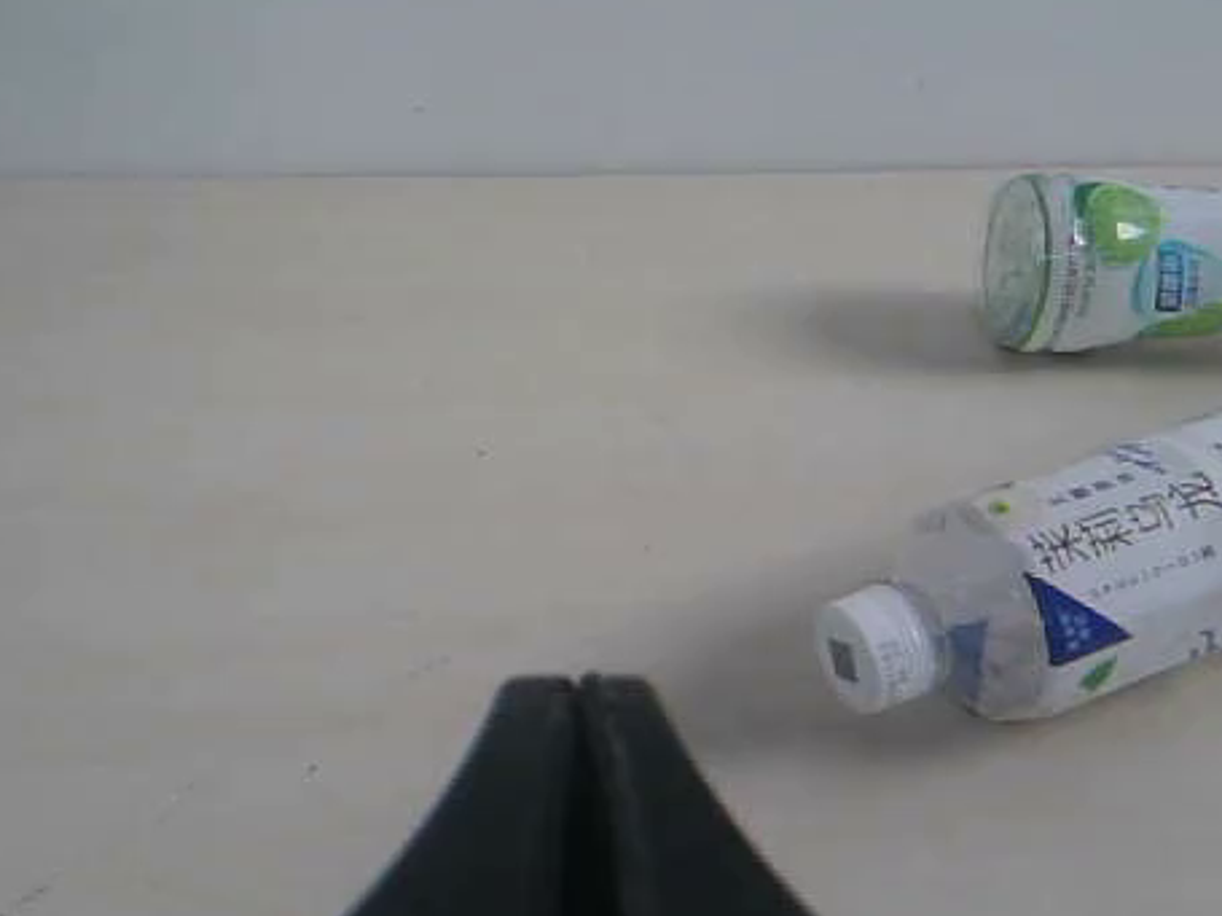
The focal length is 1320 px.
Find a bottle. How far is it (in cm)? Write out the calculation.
Location: (1038, 594)
Edges: (1108, 450), (1183, 662)
Apparent size = √((1183 − 1108)² + (662 − 450)²) = 225 px
Physical size ≈ 5.9 cm
Distance from the camera = focal length × physical size ÷ apparent size = 1320 × 5.9 ÷ 225 = 34.6 cm
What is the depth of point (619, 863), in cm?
8.5
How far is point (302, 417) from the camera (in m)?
0.491
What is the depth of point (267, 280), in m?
0.582
